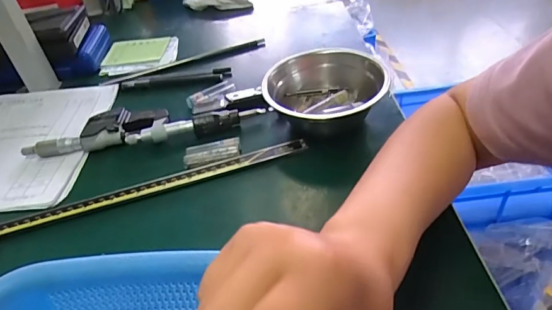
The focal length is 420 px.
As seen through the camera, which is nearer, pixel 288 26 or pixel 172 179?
pixel 172 179

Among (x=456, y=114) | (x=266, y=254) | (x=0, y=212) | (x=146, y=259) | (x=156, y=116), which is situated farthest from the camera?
(x=156, y=116)

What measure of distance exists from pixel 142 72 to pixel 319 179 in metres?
0.315

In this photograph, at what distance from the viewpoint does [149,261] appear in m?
0.256

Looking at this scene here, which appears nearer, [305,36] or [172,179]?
[172,179]

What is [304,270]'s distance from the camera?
0.154 meters

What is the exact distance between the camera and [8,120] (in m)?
0.520

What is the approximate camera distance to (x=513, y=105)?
26.3cm

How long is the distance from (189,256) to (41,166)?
288 mm

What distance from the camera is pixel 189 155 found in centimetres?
42.4

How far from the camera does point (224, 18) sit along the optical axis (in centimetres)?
70.1

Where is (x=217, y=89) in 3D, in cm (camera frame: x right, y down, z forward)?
(-7.1, -8.0, 50.7)

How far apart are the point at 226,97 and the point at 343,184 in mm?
175

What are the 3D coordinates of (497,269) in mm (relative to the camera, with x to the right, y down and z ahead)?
(381, 198, 719)

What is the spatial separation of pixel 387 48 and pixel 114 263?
187.1 cm

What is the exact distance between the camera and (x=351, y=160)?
1.374 ft

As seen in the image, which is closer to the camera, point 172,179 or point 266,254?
point 266,254

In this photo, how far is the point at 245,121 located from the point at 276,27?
0.781 ft

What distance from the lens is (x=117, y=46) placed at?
2.097 feet

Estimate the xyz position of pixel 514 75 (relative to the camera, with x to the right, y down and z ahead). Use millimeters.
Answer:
(151, -50, 264)

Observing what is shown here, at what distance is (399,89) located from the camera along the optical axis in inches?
67.50

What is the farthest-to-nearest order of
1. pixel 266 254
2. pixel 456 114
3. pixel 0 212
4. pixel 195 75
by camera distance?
pixel 195 75
pixel 0 212
pixel 456 114
pixel 266 254

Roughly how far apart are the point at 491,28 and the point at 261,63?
81.05 inches
